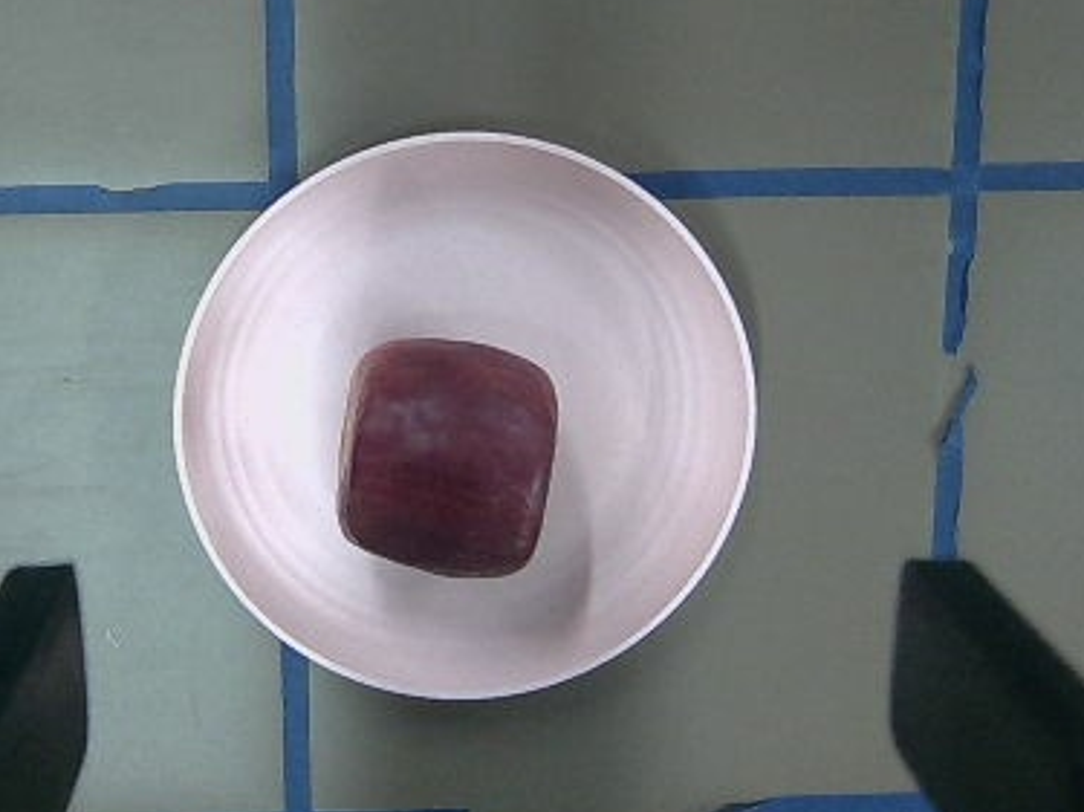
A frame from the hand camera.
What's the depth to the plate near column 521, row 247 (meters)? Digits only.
0.465
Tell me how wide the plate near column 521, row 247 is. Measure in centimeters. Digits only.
19.4
